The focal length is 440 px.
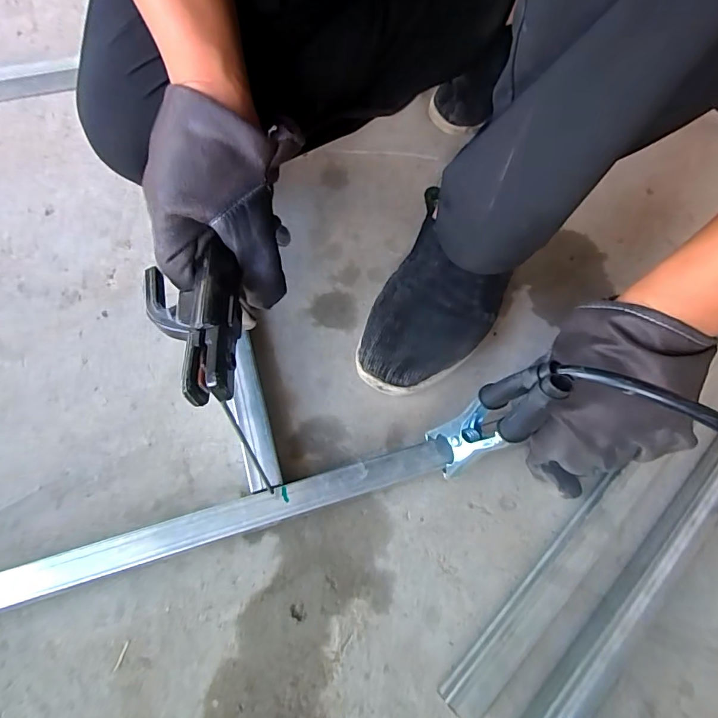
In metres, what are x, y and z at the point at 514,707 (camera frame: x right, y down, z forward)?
(0.113, 0.255, 0.323)

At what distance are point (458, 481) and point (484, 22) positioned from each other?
461mm

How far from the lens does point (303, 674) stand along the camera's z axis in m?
0.327

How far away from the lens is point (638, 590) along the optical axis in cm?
33.4

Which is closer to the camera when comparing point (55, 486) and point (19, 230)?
point (55, 486)

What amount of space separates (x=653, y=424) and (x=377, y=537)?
0.219 meters

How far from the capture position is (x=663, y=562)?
1.114 feet

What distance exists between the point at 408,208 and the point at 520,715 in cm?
46.4

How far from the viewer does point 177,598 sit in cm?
34.3

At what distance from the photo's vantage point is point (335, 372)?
41.2 cm

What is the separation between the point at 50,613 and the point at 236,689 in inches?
6.07

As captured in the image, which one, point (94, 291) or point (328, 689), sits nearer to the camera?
point (328, 689)

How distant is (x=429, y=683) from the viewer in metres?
0.327

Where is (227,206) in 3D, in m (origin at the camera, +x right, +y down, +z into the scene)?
(-0.085, -0.099, 0.286)

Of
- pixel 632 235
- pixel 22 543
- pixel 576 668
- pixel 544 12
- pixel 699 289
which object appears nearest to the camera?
pixel 544 12

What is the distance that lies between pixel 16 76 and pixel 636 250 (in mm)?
748

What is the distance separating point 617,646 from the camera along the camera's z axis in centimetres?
31.8

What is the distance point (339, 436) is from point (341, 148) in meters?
0.344

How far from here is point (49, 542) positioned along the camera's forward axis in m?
0.353

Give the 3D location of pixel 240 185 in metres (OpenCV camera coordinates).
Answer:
(-0.078, -0.114, 0.290)

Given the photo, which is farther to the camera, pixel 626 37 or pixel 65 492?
pixel 65 492

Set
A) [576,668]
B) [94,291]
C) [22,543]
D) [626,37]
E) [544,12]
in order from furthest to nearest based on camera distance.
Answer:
[94,291] → [22,543] → [576,668] → [544,12] → [626,37]

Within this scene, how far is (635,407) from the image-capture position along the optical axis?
0.294 metres
